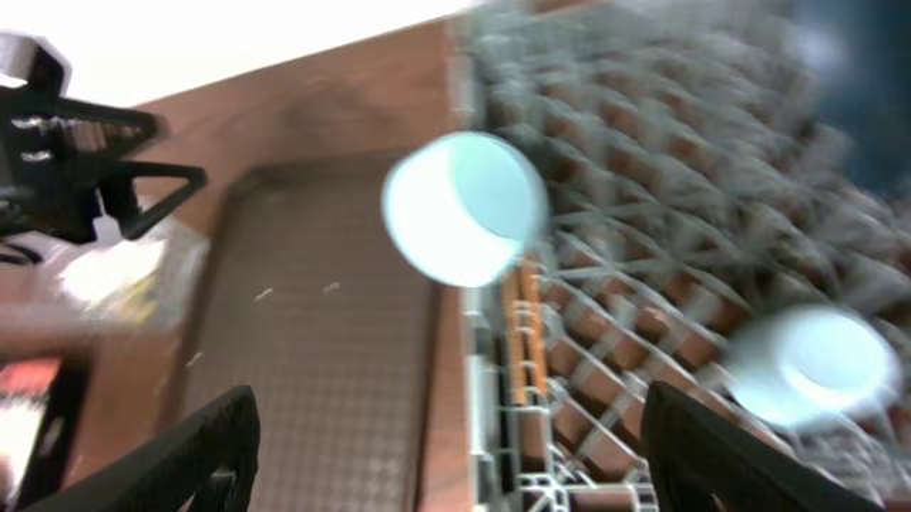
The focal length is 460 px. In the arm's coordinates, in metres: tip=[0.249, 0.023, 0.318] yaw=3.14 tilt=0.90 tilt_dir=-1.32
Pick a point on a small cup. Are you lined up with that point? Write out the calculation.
Small cup: pixel (812, 361)
Going straight down, the gripper lands at: (571, 454)
Error right in the image ≈ 0.146 m
Error up in the image ≈ 0.045 m
Image right, in the arm's axes = (cos(yaw), sin(yaw)) = (cos(3.14), sin(3.14)) = (-1.000, 0.002)
Image up, in the arm's axes = (-sin(yaw), cos(yaw)) = (-0.002, -1.000)
Move = error right × image right + error up × image up = 0.146 × (-1.000, 0.002) + 0.045 × (-0.002, -1.000) = (-0.146, -0.045) m
Target = tip + move = (0.249, 0.023) + (-0.146, -0.045) = (0.103, -0.022) m
Distance to move = √((-0.146)² + (-0.045)²) = 0.153 m
Lined up (within 0.02 m)? 0.153 ≥ 0.02, so no
